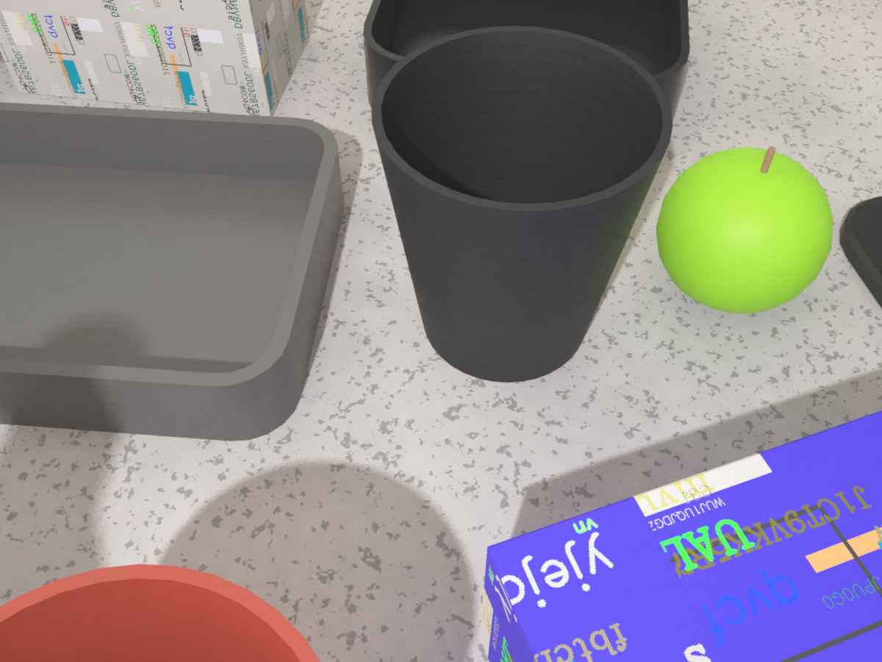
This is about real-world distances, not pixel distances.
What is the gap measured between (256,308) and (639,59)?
0.792 feet

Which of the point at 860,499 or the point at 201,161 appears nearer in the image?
the point at 860,499

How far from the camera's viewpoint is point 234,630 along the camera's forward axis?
0.185 m

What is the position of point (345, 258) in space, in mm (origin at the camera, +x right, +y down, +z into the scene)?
(-40, -30, 361)

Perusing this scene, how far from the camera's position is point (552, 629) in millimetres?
198

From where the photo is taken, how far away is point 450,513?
286 mm

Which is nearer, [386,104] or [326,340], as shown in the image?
[386,104]

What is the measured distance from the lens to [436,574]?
273mm

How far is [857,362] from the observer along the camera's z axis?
32.5 cm

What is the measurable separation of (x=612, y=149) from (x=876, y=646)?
0.172 metres

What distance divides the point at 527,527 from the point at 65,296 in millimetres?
203

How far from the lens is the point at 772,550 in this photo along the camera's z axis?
0.689 feet

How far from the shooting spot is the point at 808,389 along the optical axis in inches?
12.50

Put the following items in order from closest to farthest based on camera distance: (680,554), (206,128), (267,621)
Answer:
(267,621) < (680,554) < (206,128)

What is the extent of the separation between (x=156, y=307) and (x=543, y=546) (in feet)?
0.647

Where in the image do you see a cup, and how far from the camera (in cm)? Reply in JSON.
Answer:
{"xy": [522, 148], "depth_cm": 32.1}

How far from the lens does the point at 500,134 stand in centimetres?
31.7

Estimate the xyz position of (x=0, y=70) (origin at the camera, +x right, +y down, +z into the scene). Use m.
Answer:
(-0.227, -0.134, 0.447)
